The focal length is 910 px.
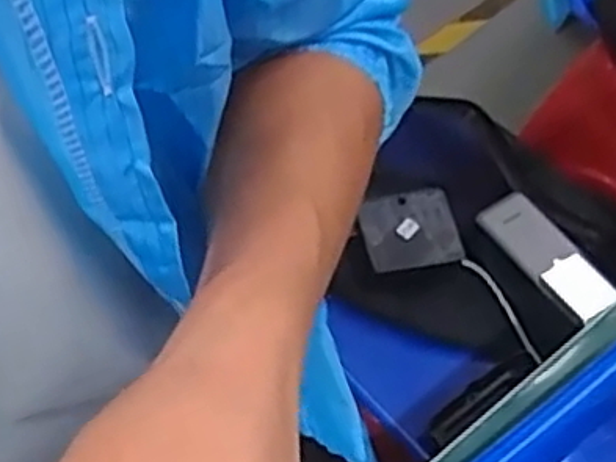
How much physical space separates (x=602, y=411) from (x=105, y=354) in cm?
21.2

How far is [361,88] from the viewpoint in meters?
0.384

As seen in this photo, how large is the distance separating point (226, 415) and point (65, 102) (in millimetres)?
97

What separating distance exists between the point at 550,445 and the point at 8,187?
253 mm

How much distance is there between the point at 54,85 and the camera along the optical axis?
24.5cm

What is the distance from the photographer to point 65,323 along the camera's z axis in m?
0.349

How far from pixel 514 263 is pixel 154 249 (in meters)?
0.523

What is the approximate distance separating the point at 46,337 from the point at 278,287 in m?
0.119

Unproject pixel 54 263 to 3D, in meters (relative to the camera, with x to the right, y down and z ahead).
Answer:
(-0.091, 0.011, 0.317)

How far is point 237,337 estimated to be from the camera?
25.4 centimetres

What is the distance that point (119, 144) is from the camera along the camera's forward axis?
265 millimetres

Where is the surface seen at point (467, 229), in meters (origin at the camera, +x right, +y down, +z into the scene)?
(0.131, 0.001, 0.796)

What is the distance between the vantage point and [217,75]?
337 millimetres

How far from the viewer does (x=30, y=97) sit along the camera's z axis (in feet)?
0.834

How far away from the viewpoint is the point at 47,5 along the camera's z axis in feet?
0.751

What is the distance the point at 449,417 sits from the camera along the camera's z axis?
0.737 m

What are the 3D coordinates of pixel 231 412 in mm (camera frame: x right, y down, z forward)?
(-20, 48, 235)
